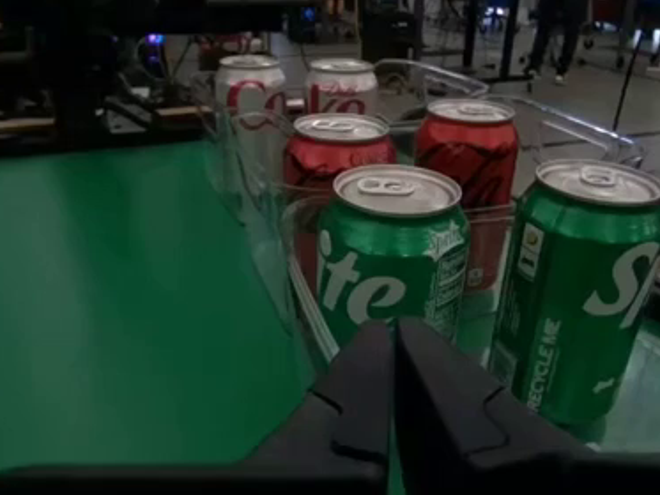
<question>Work out which of the point at [476, 411] and the point at [381, 46] is closer to the camera. Answer in a sentence.</question>
<answer>The point at [476, 411] sits closer.</answer>
<question>Work out which of the point at [374, 363] and the point at [655, 441] is closer to the camera. Answer in a sentence.</question>
<answer>The point at [374, 363] sits closer.</answer>
<question>Please report the distance between the lens and the point at [214, 439]. Round it. Answer in a sentence.</question>
<answer>It's about 28 cm away.</answer>
<question>Give the depth of the point at [153, 375] relative to the camera. Round it. Tell me briefly.</question>
<answer>Estimated at 32 cm.</answer>
<question>How far away from the viewer does the point at [528, 327] sit? Round it. Tell me briefly.</question>
<answer>Depth: 28 cm.</answer>
<question>The point at [374, 363] is how far from the point at [214, 439]? Round it. Tell me briefly.</question>
<answer>Around 22 cm.</answer>
<question>Give the 3D distance separating the point at [655, 441] and the point at [476, 411]. Round it. Answer in a sentence.</question>
<answer>The distance is about 27 cm.</answer>
<question>What distance separates the point at [381, 46] from the point at [153, 375]? Round it. Tell me briefly.</question>
<answer>Roughly 469 cm.</answer>
